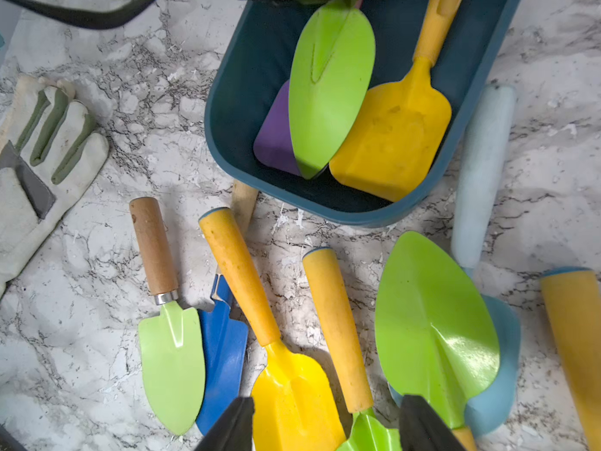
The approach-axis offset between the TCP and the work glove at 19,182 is 266mm.
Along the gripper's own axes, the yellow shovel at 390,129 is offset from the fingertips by 51mm to the right, 68mm up and 166mm forward.
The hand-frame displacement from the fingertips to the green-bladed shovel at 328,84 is 5mm to the right, 94mm up and 144mm forward.
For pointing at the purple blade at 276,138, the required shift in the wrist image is up.
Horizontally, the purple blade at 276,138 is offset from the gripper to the left.
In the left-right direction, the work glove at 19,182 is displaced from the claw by 349mm to the left.
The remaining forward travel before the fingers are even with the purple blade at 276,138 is 182mm.
